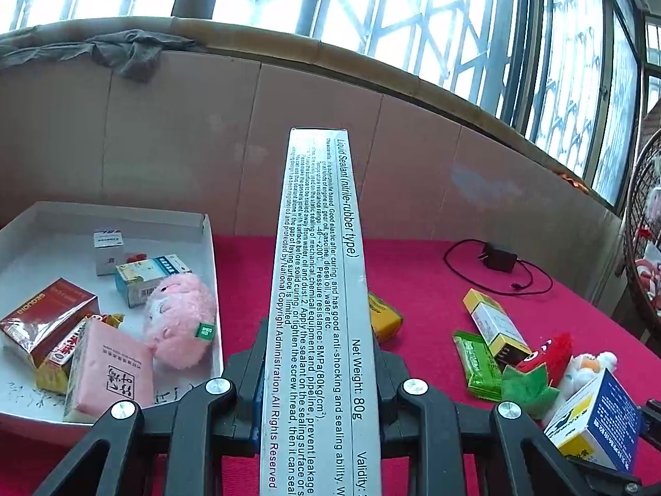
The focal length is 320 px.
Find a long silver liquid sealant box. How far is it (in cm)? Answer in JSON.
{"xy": [318, 277], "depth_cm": 9.3}
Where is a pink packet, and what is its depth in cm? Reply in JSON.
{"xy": [107, 375], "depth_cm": 13.9}
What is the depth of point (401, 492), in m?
0.152
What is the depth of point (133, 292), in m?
0.245
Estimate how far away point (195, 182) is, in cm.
40.4
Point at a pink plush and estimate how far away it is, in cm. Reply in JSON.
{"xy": [181, 321], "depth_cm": 19.2}
